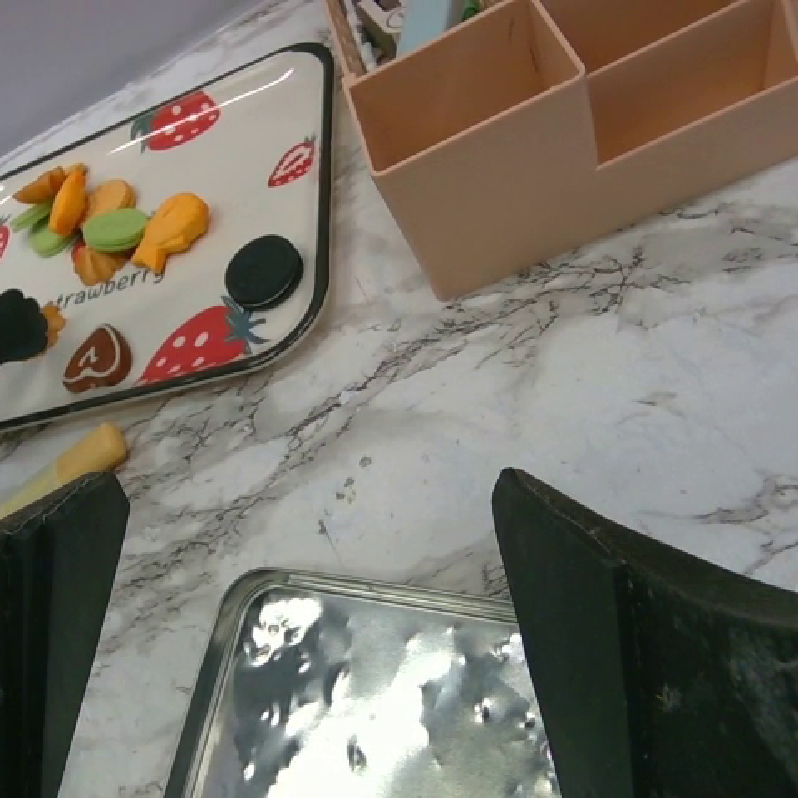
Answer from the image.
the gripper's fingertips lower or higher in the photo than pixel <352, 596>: Higher
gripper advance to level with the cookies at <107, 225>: 0.300 m
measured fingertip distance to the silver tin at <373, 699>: 0.139 m
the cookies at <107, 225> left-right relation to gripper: Left
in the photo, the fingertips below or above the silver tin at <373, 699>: Above
